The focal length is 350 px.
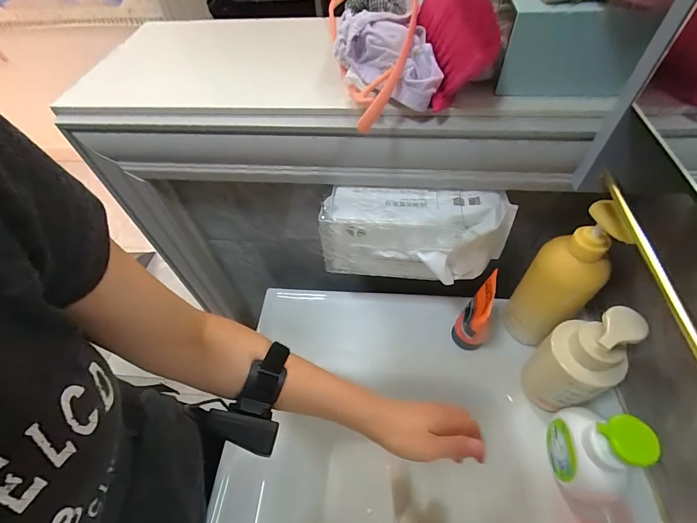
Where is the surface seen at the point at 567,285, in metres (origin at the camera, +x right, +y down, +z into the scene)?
(0.249, 0.027, 0.396)

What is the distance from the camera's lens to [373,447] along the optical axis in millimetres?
567

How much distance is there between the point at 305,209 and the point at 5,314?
1.223 ft

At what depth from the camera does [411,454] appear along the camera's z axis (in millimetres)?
347

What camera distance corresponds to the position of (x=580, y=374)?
371 millimetres

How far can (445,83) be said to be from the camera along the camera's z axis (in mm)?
346

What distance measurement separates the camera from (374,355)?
23.91 inches

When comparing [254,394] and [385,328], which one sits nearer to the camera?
[254,394]

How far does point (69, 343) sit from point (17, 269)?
0.055 meters

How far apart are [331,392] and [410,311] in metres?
0.243

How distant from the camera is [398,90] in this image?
1.157ft

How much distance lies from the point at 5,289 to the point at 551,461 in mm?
531

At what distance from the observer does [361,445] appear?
0.568 metres

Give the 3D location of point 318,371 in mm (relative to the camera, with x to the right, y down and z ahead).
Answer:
(-33, 118, 373)

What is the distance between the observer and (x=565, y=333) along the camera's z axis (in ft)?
1.275

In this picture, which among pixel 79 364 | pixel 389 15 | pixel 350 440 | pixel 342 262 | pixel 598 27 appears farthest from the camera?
pixel 350 440

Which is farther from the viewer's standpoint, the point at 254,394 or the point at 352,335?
the point at 352,335

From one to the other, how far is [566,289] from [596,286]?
0.100 ft

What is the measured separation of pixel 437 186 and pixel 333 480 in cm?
47.3

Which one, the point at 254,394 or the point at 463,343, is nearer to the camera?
the point at 254,394

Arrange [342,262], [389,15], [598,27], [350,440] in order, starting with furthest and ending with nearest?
1. [350,440]
2. [342,262]
3. [389,15]
4. [598,27]

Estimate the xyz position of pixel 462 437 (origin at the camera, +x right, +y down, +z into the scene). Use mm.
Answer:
(117, 181, 358)

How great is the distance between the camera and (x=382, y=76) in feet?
1.150
